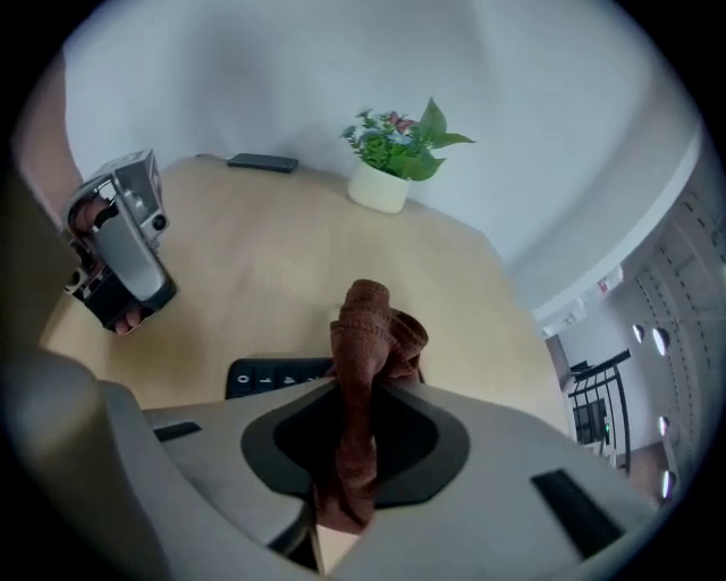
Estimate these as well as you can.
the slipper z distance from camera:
not in view
sensor-to-point at 450,302 distance:
256 mm
the point at 303,321 depth estimate:
161 mm
dark calculator pixel:
266,377
